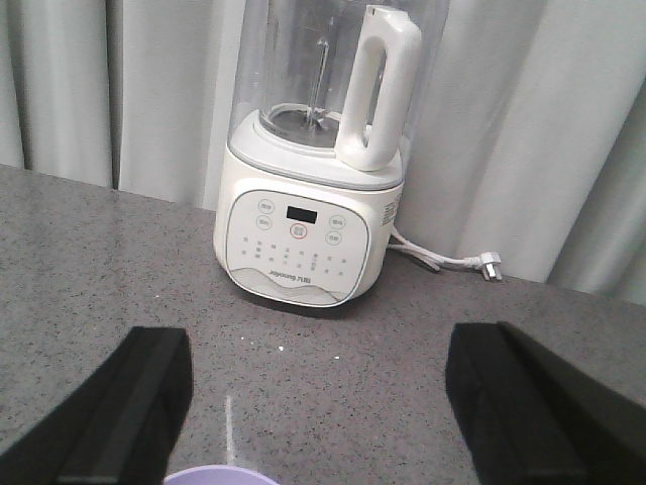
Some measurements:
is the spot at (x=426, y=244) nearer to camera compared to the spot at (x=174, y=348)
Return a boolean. False
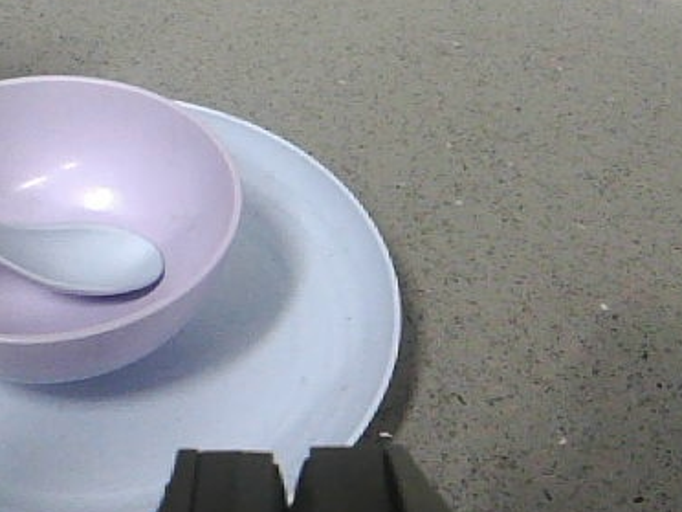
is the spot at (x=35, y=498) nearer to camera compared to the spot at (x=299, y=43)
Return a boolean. True
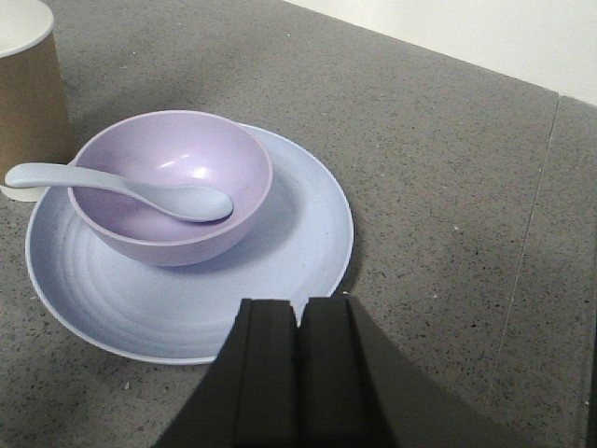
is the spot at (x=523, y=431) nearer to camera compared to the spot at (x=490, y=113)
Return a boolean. True
